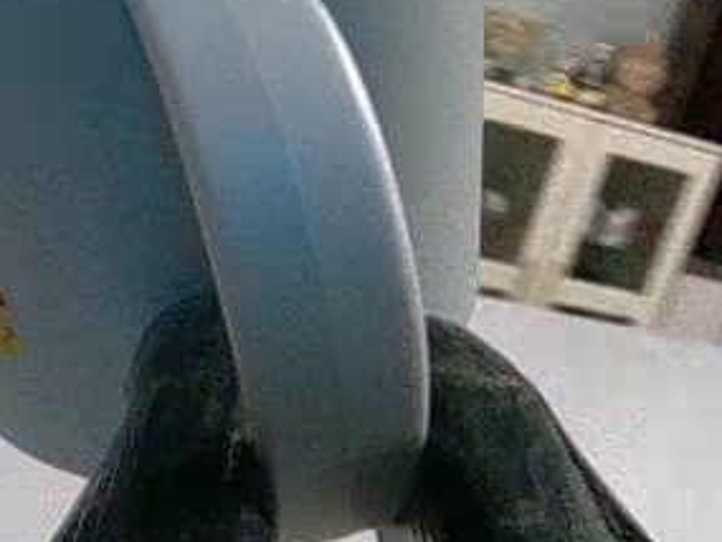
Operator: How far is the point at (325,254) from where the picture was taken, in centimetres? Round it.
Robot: roughly 7 cm
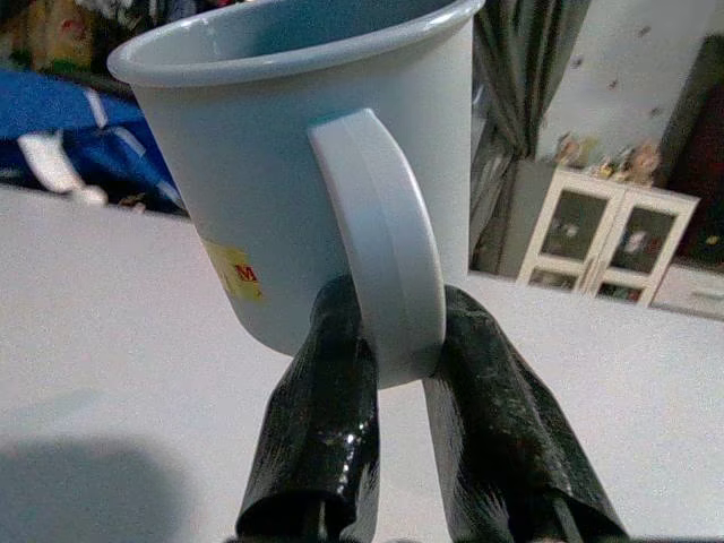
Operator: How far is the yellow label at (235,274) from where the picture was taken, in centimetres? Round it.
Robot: roughly 12 cm
